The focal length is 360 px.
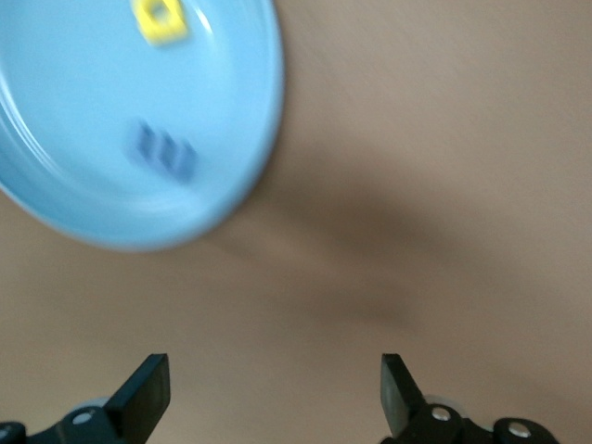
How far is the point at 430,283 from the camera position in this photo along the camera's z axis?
0.22 metres

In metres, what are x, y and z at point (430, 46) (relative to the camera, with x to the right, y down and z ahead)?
(0.068, -0.089, 0.181)

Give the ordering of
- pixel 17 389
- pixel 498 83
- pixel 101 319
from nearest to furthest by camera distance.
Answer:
1. pixel 498 83
2. pixel 101 319
3. pixel 17 389

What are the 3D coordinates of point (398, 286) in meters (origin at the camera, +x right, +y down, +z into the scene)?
(0.063, 0.040, 0.220)

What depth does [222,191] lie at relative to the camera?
0.656ft

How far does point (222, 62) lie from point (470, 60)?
5.00 inches

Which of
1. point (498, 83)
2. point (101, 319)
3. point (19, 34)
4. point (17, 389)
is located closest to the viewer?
point (498, 83)

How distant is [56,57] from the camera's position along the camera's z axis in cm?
20.4

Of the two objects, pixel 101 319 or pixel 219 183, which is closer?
pixel 219 183

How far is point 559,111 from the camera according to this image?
180 millimetres

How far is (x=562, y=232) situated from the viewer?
0.20m

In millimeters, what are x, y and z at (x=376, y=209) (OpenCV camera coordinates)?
(47, -7, 209)

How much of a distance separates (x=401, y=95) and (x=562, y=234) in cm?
11.8

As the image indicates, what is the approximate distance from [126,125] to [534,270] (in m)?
0.25

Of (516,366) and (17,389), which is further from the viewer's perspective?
(17,389)

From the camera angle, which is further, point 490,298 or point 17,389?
point 17,389

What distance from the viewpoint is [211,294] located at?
0.794 ft

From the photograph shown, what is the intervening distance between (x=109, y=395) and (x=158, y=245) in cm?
14.1

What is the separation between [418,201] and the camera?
20.3 cm

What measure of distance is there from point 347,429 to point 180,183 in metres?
0.21

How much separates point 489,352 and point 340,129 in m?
0.17

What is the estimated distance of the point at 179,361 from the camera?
262 millimetres

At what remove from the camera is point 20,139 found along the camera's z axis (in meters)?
0.22
